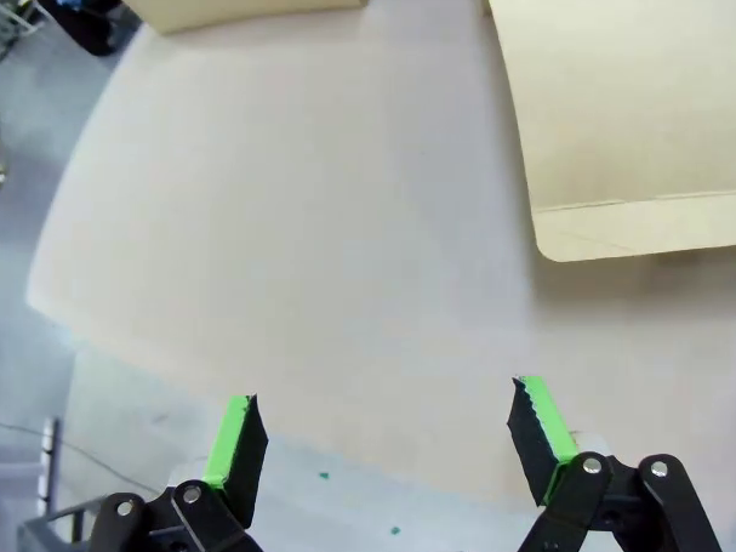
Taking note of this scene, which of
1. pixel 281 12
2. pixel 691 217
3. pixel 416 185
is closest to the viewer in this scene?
pixel 691 217

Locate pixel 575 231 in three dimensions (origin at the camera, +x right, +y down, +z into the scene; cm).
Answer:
(8.3, -1.8, 16.2)

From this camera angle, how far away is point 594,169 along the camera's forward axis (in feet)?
0.51

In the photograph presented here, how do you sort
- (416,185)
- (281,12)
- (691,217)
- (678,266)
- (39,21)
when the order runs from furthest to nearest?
(39,21) > (281,12) > (416,185) > (678,266) > (691,217)

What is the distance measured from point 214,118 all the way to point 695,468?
40.1 cm

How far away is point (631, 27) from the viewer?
149mm

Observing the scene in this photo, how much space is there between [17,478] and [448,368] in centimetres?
203.8

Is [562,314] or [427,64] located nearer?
[562,314]

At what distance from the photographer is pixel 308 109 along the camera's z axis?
11.54 inches

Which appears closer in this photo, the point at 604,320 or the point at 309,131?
the point at 604,320

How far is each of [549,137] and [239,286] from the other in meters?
0.20

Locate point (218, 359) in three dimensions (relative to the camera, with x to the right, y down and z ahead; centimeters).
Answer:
(-9.5, 5.3, 26.5)

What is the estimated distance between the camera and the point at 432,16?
284mm

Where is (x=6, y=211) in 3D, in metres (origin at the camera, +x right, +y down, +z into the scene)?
(-1.926, -0.357, 1.763)

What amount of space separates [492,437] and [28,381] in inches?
74.27

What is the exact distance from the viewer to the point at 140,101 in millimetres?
366

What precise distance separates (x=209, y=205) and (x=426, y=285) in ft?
0.55

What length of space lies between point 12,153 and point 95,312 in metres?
2.59

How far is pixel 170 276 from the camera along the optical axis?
29.4 cm

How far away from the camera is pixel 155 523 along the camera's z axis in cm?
8.3

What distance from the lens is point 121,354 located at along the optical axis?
0.966 feet

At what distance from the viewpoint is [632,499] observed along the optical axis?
3.03 inches

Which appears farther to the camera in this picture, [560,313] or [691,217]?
[560,313]
